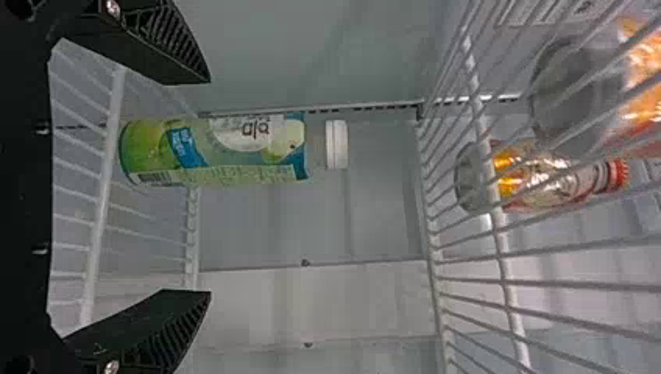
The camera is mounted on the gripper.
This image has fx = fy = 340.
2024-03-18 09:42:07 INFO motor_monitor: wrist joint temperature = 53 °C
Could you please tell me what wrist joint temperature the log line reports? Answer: 53 °C
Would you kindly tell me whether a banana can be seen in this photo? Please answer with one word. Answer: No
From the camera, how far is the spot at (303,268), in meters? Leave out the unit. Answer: 0.399
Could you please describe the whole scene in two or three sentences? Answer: The view shows white wire racks in front of a pale grey background, with a white-capped bottle in a green and blue label on the left. On the right, behind the wires, there are more containers, including one with a red cap and orange contents or label. Black gripper fingers reach in from the left edge.
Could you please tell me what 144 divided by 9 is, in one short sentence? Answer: 144 divided by 9 is 16.
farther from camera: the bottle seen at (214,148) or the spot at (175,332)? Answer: bottle seen at (214,148)
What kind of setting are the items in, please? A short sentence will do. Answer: They are among white wire racks in what looks like a fridge or display cabinet.
